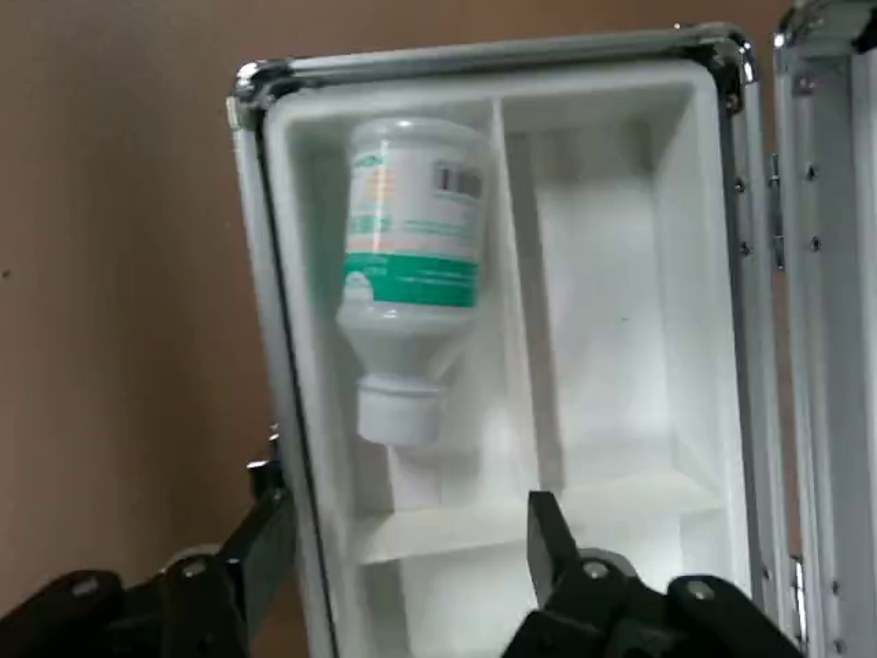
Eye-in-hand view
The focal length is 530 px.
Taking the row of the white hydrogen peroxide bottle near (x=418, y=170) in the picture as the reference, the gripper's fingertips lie below it.
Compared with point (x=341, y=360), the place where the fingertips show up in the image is lower.
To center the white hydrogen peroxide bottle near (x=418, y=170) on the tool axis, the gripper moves 0.1 in to the right and 3.9 in up.
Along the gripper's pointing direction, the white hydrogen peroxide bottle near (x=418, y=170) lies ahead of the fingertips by 0.5 in.
